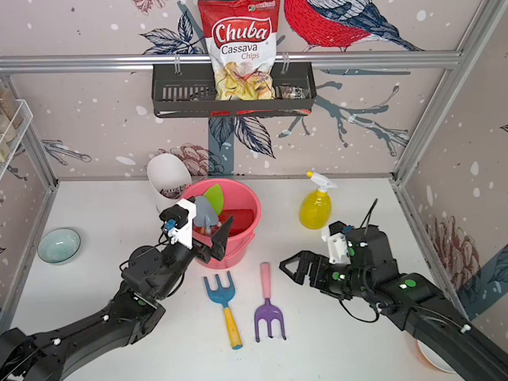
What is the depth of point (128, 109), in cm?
109.6
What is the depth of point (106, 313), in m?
0.587
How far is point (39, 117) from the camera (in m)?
1.096
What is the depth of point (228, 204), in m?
1.029
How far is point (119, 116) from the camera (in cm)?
110.9
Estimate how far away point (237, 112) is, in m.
0.918
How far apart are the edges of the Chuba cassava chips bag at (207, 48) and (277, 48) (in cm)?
16.1
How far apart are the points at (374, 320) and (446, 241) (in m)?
0.568
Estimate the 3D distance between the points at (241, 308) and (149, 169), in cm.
45.4
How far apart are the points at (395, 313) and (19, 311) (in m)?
0.872
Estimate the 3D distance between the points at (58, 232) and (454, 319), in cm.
93.1
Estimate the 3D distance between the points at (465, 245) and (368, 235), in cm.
55.0
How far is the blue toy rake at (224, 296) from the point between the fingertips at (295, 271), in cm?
21.5
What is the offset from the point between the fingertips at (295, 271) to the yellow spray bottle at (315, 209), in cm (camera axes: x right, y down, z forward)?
13.3, -13.6, 30.5
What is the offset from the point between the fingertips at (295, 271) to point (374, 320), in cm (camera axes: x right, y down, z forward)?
10.4, 6.1, -15.5
